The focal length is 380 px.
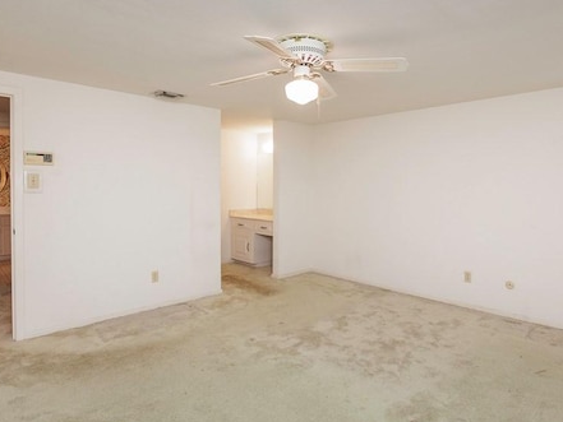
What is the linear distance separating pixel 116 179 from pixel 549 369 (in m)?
4.19

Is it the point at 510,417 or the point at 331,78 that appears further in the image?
the point at 331,78

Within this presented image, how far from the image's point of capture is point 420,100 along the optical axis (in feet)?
12.9

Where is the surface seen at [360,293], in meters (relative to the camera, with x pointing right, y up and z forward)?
(1.01, -1.03, 4.73)

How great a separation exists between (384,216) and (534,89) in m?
2.23

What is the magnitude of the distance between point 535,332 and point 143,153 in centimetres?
430

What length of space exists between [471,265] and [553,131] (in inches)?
63.5

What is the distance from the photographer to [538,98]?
347 cm

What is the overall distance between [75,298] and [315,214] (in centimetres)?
332

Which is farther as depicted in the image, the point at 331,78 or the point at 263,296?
the point at 263,296

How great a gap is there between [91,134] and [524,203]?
4.39 m

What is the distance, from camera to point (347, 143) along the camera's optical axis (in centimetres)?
531

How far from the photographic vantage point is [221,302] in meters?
4.45

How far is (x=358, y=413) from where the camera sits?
2.32 metres

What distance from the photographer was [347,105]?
4.20 m

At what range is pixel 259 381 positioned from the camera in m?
2.70

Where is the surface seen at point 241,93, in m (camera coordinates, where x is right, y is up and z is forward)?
(-0.39, 1.19, 3.77)

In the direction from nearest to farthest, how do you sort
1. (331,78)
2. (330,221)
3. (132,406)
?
(132,406) → (331,78) → (330,221)

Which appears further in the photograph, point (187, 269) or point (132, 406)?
point (187, 269)

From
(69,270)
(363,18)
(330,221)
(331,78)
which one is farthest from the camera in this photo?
(330,221)

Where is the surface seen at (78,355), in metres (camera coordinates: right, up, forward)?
(-1.61, -1.14, 3.20)

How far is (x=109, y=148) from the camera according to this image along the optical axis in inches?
155

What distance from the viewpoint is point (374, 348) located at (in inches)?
125
